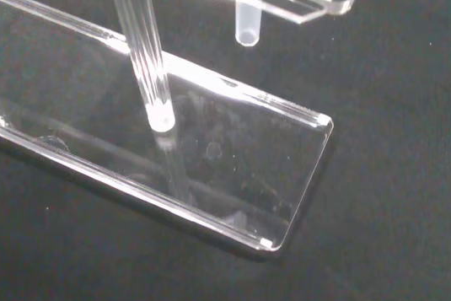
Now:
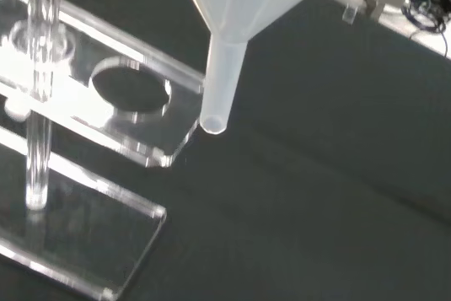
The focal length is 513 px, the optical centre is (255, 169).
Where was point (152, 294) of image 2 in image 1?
[327, 238]
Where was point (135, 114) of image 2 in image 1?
out of view
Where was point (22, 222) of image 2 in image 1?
[150, 150]
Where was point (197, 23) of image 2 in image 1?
out of view
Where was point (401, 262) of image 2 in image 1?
out of view
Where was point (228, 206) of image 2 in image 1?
[422, 104]
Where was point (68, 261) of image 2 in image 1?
[211, 199]
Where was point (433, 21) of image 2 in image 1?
out of view
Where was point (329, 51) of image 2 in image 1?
out of view
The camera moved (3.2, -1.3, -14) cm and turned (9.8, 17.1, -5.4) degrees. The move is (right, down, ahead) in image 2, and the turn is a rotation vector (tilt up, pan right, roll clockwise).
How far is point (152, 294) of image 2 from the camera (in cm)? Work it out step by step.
In image 1: (327, 238)
Lens distortion: small
With the camera's turn undone = (327, 238) rotated by (-9.8, -17.1, 5.4) degrees = (161, 331)
Disparity in y = 331 - 294 = 37 px
Pixels from centre = 331 - 169 = 162 px
Depth = (focal length × move down - pixels from centre × move ahead) / disparity = (513 × (-1.3) - 162 × (-14)) / 37 = (-666.9 - (-2268)) / 37 = 1601.1 / 37 = 43.3 cm
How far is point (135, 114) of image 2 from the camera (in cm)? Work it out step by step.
In image 1: out of view, so can't triangulate
Depth by eye ≈ 29.5 cm
